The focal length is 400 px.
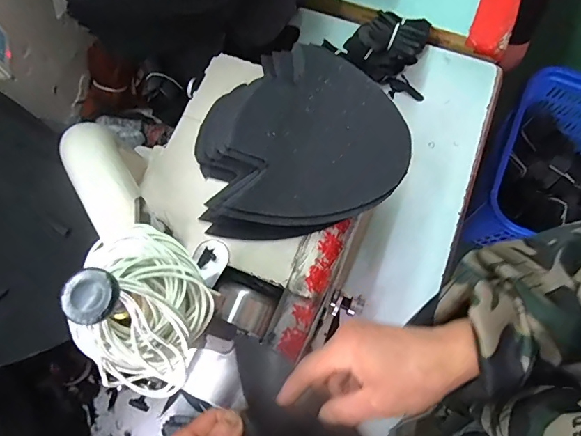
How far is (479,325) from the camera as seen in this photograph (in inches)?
10.37

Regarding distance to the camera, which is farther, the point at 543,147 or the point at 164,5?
the point at 543,147

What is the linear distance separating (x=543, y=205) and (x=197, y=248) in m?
1.201

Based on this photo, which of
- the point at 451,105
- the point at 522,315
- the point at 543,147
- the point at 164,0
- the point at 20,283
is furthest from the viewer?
the point at 543,147

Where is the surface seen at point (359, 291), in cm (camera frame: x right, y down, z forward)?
(9.1, 9.7, 52.8)

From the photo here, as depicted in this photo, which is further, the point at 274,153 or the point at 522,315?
the point at 274,153

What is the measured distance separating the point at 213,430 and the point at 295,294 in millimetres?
137

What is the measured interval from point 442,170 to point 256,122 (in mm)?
300

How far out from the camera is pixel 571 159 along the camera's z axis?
124.4cm

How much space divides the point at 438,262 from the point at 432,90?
0.261m

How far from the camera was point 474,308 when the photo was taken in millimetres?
269

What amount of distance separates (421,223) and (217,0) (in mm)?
379

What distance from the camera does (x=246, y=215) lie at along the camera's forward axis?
38.3 cm

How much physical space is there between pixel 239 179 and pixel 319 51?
0.549 ft

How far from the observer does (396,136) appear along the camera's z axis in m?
0.405

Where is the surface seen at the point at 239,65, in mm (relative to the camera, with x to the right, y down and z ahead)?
(-57, -173, 453)

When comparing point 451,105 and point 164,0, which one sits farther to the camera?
point 451,105

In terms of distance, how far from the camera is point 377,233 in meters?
0.562

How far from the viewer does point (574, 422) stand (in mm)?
227

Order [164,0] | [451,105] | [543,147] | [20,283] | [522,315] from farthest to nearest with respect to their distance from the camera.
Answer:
[543,147] > [451,105] > [164,0] > [20,283] > [522,315]

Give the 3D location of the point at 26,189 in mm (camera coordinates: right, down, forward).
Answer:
(-242, -26, 367)

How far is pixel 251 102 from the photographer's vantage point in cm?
42.1

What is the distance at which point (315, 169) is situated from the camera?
0.399 meters
